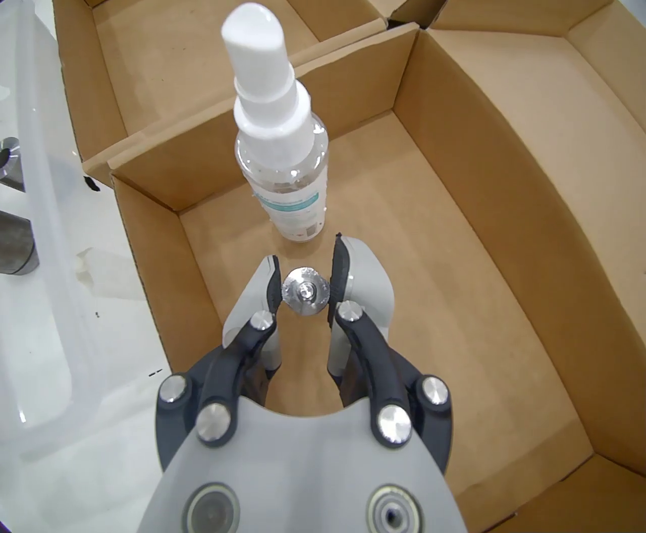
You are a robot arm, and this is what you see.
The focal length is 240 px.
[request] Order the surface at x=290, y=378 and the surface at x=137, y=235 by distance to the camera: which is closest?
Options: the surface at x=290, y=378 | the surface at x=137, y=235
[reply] the surface at x=137, y=235
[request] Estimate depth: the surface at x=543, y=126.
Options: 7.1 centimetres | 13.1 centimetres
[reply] 13.1 centimetres
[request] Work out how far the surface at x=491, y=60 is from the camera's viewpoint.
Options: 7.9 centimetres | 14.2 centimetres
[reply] 14.2 centimetres
